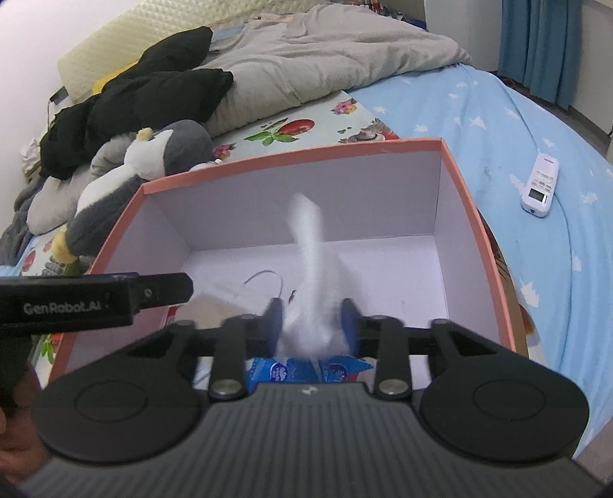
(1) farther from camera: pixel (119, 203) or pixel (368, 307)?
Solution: Pixel (119, 203).
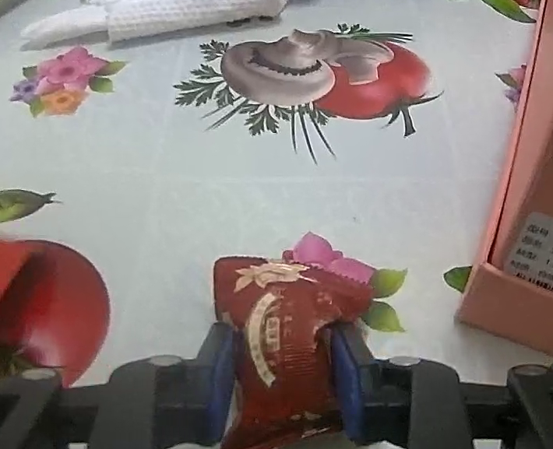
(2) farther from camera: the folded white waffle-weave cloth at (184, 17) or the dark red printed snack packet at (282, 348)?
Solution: The folded white waffle-weave cloth.
